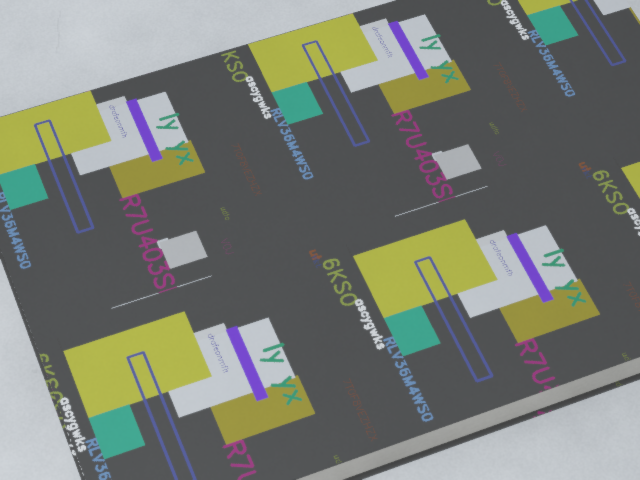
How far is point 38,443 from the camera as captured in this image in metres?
0.489

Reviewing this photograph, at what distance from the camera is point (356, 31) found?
1.817 ft

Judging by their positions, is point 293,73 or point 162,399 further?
point 293,73

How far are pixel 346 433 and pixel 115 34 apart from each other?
0.168m

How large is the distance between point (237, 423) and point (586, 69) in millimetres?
162

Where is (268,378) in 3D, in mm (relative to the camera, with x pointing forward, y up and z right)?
(484, -38, -14)

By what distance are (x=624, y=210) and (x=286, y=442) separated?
4.88 inches

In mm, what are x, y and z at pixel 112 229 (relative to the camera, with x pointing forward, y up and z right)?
(510, 3, -59)

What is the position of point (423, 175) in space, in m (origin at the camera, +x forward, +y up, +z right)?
(0.523, 0.019, 0.030)

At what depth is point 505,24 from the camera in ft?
1.827

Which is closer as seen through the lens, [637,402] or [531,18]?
[637,402]

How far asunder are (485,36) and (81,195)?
0.136 meters

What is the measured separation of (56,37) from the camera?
570 mm

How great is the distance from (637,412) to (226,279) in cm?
12.1

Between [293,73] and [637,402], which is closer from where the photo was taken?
[637,402]

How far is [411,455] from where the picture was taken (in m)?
0.488

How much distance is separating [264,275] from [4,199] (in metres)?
0.080

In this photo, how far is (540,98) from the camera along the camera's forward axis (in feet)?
1.773

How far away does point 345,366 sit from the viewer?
487mm

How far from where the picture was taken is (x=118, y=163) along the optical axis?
0.523 metres

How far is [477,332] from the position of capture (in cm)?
49.4
